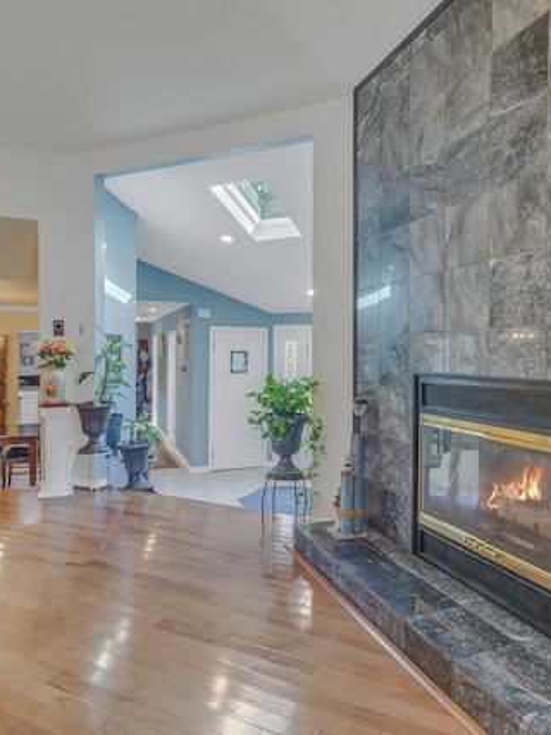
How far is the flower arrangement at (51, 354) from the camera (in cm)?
430.5
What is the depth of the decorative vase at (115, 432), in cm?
503.9
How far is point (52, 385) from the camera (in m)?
4.332
